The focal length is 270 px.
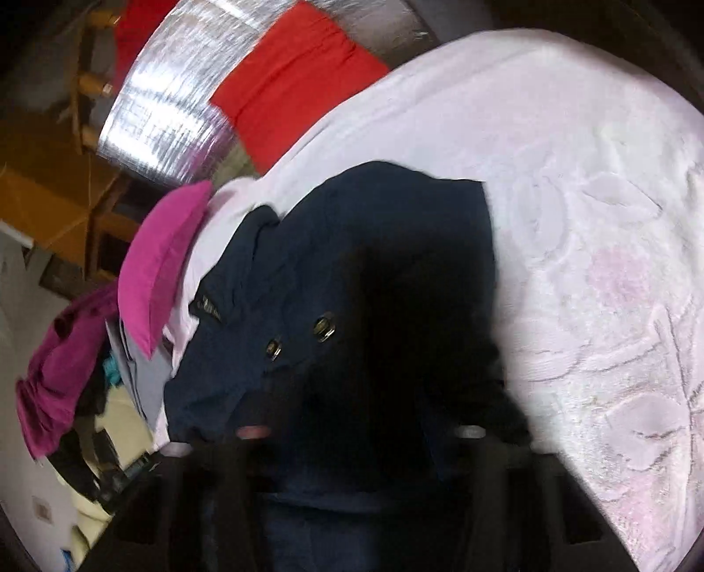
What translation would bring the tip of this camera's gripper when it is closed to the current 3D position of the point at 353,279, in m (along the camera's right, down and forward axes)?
(-0.003, -0.051, 0.005)

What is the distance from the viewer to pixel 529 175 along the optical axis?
131 mm

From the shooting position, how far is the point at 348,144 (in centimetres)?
29.9

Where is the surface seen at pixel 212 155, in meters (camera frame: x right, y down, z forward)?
(-0.475, -0.503, 0.697)

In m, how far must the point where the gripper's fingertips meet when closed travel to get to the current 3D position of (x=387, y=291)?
0.047

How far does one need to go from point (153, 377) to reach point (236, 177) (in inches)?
27.38

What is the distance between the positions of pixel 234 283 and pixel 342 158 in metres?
0.194

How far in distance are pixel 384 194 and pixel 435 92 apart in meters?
0.206

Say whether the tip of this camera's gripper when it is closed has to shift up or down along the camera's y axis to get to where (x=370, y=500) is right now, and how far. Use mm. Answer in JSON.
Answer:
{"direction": "down", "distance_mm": 53}

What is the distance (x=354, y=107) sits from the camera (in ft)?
1.137

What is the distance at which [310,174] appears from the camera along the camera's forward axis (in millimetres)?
333

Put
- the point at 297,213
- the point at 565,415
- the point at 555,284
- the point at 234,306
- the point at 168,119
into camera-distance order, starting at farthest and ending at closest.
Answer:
1. the point at 168,119
2. the point at 234,306
3. the point at 297,213
4. the point at 555,284
5. the point at 565,415

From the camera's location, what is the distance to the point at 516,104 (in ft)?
0.493

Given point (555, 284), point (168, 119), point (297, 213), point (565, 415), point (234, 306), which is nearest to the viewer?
point (565, 415)

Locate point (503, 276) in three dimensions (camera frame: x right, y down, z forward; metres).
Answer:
(0.079, -0.017, 0.129)

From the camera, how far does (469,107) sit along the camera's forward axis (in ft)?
0.606

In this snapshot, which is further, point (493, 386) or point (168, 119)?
point (168, 119)

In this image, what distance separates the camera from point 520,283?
0.403 ft

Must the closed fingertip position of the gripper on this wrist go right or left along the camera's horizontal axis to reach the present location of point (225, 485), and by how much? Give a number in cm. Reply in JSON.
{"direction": "left", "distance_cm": 3.6}

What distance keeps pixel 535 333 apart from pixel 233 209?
0.540 metres

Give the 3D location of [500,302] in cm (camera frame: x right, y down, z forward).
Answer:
(7.5, -0.3, 12.7)

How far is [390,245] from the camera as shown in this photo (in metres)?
0.139

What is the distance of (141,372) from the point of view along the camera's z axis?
583 mm

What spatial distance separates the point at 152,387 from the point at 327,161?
0.727 metres

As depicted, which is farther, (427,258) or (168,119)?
(168,119)

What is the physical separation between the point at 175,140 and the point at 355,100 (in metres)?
0.666

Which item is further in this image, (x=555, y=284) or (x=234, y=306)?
(x=234, y=306)
